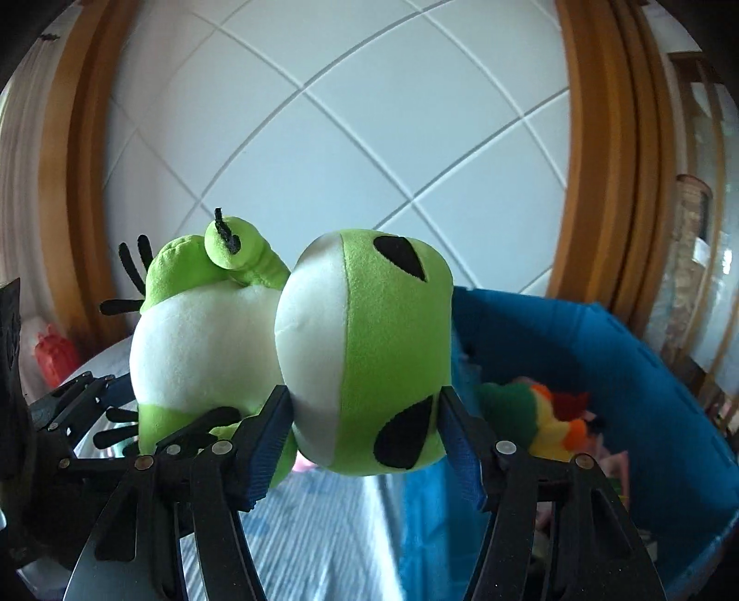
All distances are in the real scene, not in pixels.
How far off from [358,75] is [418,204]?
38.5 cm

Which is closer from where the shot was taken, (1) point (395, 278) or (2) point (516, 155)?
(1) point (395, 278)

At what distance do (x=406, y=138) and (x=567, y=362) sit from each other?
0.655 meters

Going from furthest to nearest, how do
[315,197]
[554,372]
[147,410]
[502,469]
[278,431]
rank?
1. [315,197]
2. [554,372]
3. [147,410]
4. [278,431]
5. [502,469]

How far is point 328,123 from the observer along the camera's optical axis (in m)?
0.586

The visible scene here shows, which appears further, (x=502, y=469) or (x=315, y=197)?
(x=315, y=197)

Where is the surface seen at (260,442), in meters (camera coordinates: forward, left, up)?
(0.075, 0.031, -0.037)

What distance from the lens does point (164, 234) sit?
27.65 inches

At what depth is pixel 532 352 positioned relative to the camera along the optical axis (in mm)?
531

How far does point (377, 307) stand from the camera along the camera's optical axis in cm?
9.8

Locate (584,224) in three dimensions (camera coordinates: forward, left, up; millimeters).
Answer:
(558, -580, 240)

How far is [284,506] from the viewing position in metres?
0.383

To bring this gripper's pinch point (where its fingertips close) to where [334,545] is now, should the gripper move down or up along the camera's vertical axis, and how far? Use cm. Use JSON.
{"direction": "down", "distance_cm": 31.1}

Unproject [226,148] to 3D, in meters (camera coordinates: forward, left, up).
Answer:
(0.605, 0.374, 0.451)

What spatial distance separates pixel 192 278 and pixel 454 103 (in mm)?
740

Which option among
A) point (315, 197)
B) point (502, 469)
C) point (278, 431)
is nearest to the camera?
point (502, 469)

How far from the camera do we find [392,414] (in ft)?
0.326

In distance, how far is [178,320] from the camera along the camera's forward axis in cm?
11.8

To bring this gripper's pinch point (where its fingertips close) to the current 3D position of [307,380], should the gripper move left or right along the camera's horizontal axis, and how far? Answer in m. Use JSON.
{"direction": "left", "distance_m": 0.022}

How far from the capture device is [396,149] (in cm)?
61.5

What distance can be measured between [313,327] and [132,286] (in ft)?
3.519

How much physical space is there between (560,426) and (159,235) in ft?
3.516

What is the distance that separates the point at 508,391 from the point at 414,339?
322mm

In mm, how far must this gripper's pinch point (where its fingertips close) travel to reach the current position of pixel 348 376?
38

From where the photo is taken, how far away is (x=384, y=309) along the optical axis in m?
0.098

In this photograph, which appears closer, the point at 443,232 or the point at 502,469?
the point at 502,469

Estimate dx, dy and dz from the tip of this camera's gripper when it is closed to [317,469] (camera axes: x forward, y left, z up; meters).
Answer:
(0.333, 0.088, -0.244)
